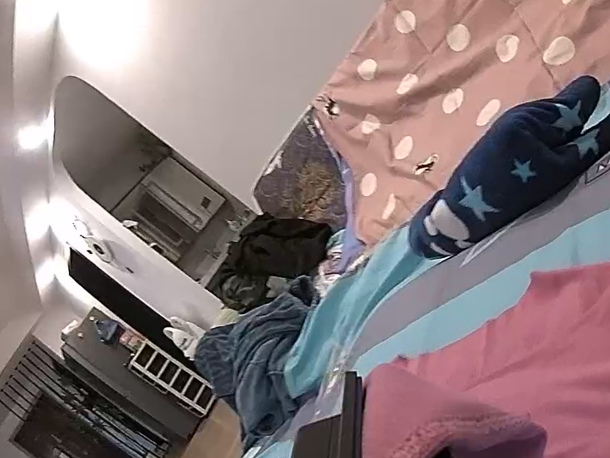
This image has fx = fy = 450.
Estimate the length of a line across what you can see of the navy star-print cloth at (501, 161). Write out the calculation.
Real size ≈ 9.8 cm
Edges: (484, 134), (532, 208)
Apparent size = √((532 - 484)² + (208 - 134)²) = 88 px
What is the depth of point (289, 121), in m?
1.660
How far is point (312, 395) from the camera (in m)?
1.096
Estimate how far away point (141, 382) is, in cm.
428.8
